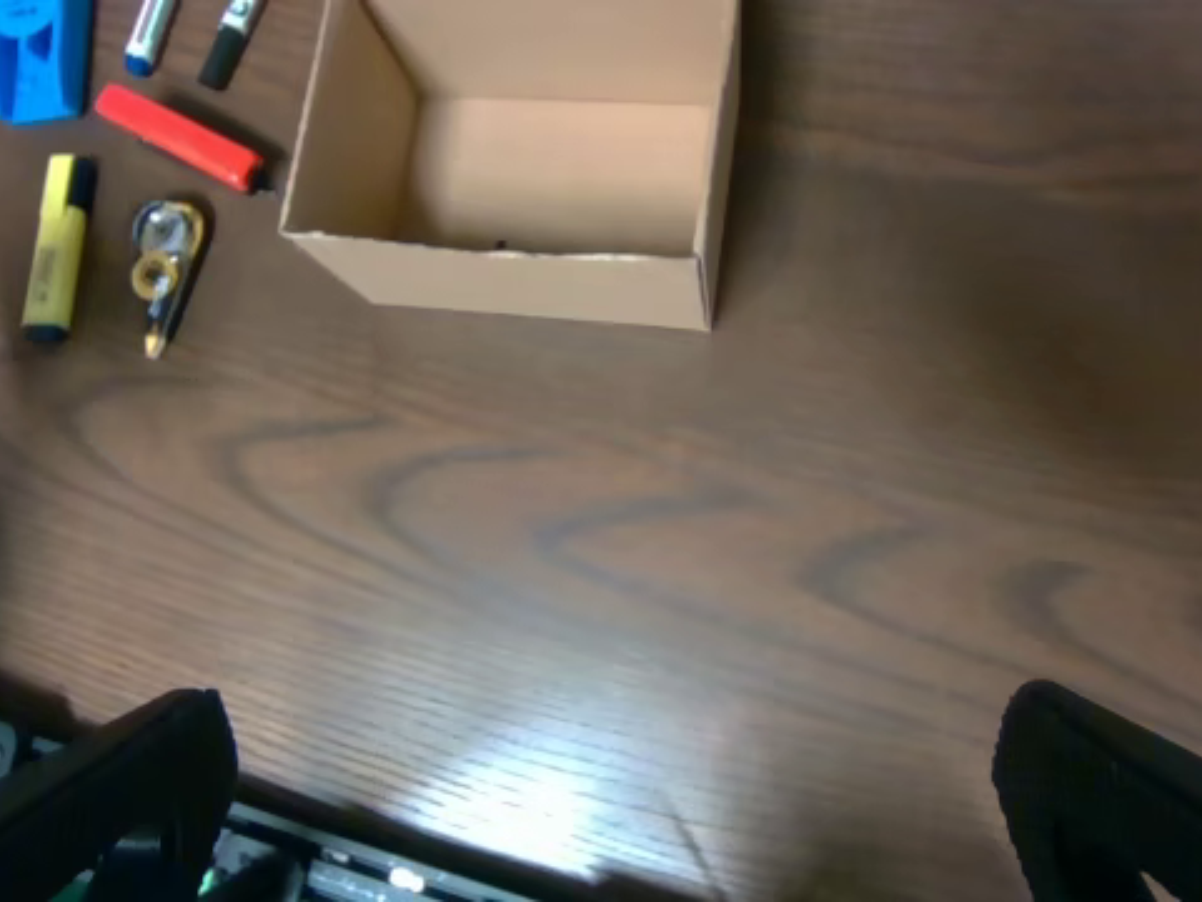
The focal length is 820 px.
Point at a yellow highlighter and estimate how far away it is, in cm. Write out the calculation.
Location: (71, 171)
Opposite edges: (42, 343), (75, 155)
Apparent size = √((75 − 42)² + (343 − 155)²) = 191 px
Physical size ≈ 11.7 cm
Depth = focal length × physical size / apparent size = 820 × 11.7 / 191 = 50.2 cm
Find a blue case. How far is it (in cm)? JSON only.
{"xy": [38, 38], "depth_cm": 50.2}
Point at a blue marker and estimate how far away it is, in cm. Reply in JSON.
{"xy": [143, 48], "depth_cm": 49.7}
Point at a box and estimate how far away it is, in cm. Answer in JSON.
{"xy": [509, 166], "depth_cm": 45.8}
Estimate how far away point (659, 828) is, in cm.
38.8
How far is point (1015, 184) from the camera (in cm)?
41.3
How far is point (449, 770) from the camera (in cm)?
40.8
